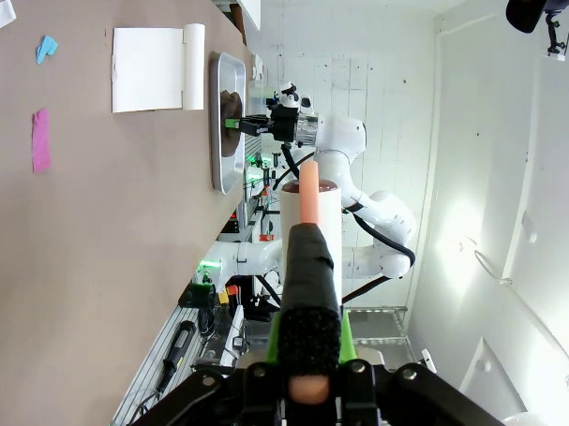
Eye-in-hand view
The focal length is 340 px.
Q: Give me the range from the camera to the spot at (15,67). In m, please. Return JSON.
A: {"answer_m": 0.184}
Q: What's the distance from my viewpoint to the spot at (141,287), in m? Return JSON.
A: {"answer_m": 0.435}
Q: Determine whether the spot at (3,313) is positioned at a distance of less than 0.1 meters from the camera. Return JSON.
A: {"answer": false}
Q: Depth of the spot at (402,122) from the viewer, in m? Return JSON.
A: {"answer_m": 3.748}
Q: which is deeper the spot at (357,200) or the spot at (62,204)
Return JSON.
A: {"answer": "spot at (357,200)"}
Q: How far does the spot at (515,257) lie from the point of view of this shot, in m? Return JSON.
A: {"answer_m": 2.126}
